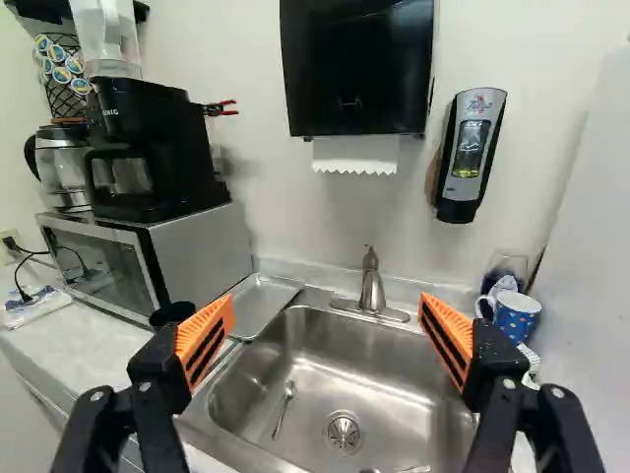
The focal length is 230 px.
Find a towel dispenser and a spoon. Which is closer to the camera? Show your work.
Towel dispenser: pixel (356, 69), depth: about 42.8 cm
Spoon: pixel (283, 409), depth: about 66.7 cm
Compare the depths: 42.8 < 66.7
Closer to the camera: towel dispenser
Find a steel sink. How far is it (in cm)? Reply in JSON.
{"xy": [330, 379], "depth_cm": 73.5}
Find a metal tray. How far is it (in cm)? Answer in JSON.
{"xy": [264, 304], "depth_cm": 78.7}
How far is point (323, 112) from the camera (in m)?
0.485
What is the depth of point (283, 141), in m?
0.757
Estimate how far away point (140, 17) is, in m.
0.762
